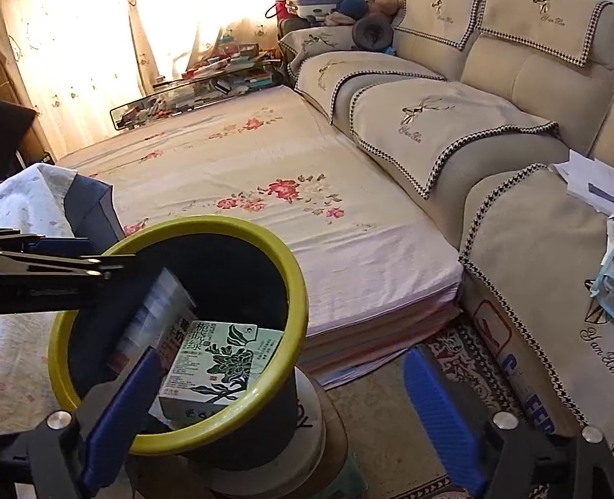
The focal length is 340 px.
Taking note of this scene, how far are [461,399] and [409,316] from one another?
0.803m

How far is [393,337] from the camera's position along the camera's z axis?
2.838 ft

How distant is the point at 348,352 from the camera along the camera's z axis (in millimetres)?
839

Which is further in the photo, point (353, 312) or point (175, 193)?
point (175, 193)

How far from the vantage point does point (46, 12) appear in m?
1.522

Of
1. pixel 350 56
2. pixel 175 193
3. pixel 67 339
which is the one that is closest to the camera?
pixel 67 339

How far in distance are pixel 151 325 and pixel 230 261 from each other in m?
0.106

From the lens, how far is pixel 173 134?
1.836 m

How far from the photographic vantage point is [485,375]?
0.810 meters

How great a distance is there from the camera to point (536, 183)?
0.627 meters

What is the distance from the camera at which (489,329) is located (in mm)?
784

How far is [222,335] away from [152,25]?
8.668 ft

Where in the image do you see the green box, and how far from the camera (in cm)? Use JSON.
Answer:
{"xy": [224, 363], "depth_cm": 28.6}

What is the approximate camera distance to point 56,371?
0.211 meters

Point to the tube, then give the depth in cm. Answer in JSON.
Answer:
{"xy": [152, 318], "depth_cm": 32.1}

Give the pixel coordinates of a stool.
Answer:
(341, 486)

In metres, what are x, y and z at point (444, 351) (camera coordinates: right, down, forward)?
(0.392, 0.285, 0.886)

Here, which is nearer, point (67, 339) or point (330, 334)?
point (67, 339)

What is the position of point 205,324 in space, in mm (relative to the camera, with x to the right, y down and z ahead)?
(-105, 77, 340)

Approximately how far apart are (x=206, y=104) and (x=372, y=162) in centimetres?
143.1
